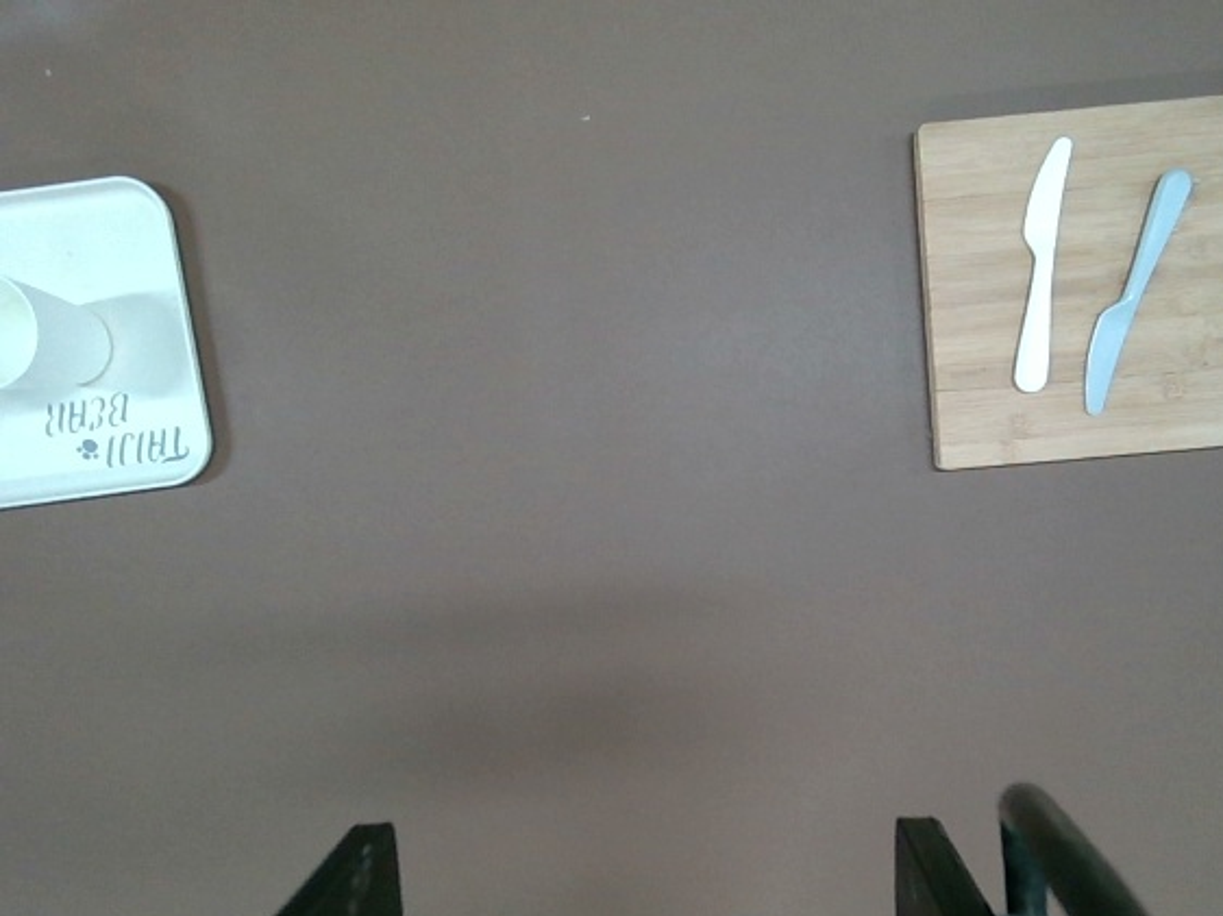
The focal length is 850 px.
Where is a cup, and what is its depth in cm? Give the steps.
Location: (55, 347)
Opposite edges: (55, 296), (55, 388)
Size in the image = 388 - 296 = 92 px
Actual size ≈ 6.3 cm
Distance from the camera = focal length × actual size / size in the image = 850 × 6.3 / 92 = 58.2 cm
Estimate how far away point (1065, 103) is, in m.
0.58
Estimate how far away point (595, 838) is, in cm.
63.8
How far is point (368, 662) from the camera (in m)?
0.63
